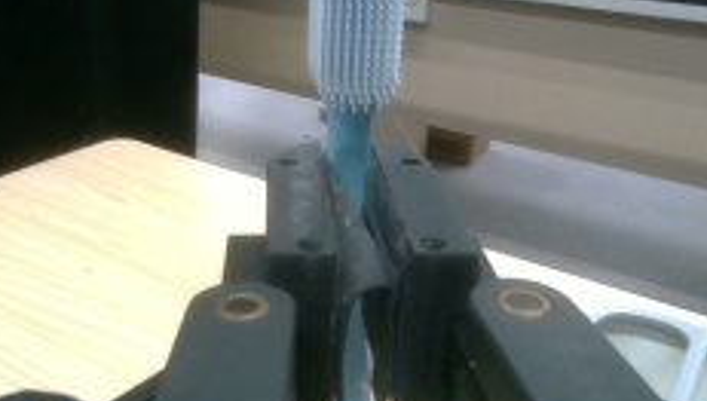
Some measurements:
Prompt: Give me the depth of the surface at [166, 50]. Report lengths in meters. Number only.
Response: 1.41

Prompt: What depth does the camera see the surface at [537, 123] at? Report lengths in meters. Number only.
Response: 1.59

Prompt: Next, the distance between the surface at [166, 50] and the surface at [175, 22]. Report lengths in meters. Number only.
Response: 0.07

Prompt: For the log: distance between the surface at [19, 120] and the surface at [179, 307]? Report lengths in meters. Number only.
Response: 1.19

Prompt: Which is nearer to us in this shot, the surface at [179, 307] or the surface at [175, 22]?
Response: surface at [179, 307]

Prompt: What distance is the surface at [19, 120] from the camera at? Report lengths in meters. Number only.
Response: 1.40

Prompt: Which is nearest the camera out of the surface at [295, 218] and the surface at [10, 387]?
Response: surface at [295, 218]

